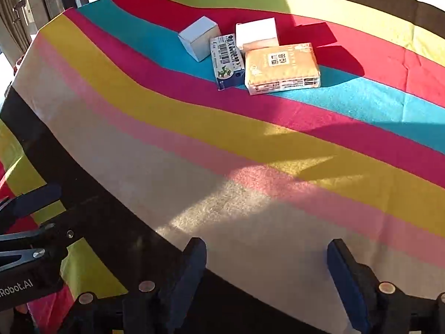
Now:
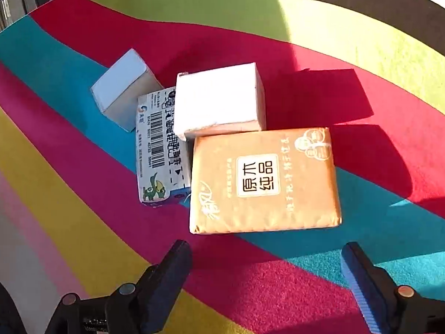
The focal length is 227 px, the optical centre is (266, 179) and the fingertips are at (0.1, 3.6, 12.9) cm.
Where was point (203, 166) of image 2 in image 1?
[251, 59]
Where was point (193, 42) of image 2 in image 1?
[232, 18]
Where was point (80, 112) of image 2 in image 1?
[158, 53]
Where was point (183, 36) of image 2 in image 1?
[225, 15]
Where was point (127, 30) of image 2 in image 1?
[185, 13]
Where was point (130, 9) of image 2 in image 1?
[185, 1]
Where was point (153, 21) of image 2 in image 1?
[203, 8]
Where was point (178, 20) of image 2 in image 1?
[220, 7]
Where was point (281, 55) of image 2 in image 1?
[285, 20]
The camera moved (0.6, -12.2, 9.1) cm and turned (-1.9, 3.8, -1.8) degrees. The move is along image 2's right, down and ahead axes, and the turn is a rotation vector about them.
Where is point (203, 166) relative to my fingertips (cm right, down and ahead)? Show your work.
Same point in image 1: (251, 59)
Lens distortion: too large to triangulate
Depth by eye ≈ 10.8 cm
Right of the camera = (x − centre x) × depth ÷ focal length = (203 − 266) × 10.8 ÷ 227 = -3.0 cm
Down from the camera = (y − centre y) × depth ÷ focal length = (166 − 179) × 10.8 ÷ 227 = -0.6 cm
From the fingertips = (right, down, depth) − fingertips = (-3.0, -0.6, 10.8) − (0.1, 3.6, 12.9) = (-3.1, -4.2, -2.1) cm
Between the fingers? no
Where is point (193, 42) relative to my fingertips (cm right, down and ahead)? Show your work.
Same point in image 1: (232, 18)
Lens distortion: too large to triangulate
Depth by eye ≈ 14.8 cm
Right of the camera ≈ -5.8 cm
Down from the camera ≈ -10.8 cm
From the fingertips = (right, down, depth) − fingertips = (-5.8, -10.8, 14.8) − (0.1, 3.6, 12.9) = (-5.9, -14.4, 1.9) cm
Between the fingers? no
